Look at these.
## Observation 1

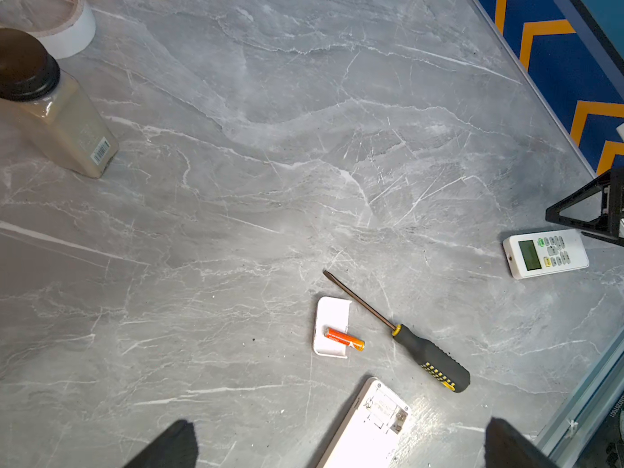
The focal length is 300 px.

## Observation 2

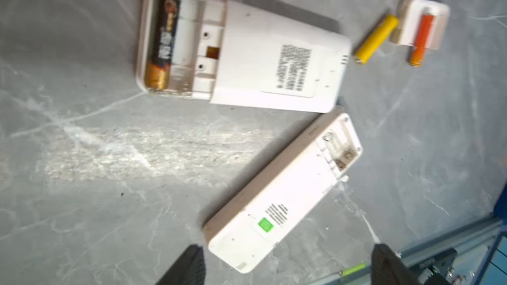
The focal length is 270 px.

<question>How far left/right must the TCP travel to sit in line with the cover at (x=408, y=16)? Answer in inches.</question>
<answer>3.9 inches to the right</answer>
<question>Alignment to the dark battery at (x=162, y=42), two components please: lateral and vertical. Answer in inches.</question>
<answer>2.4 inches to the left; 2.2 inches up</answer>
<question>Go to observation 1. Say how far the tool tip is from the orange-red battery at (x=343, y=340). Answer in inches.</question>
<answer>8.6 inches</answer>
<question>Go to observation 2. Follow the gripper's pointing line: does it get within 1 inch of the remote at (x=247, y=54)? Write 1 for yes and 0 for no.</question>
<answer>0</answer>
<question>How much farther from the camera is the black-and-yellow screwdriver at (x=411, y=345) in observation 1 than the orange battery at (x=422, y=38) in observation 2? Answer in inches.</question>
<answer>3.5 inches</answer>
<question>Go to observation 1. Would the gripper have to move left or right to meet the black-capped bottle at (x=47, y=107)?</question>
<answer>left</answer>
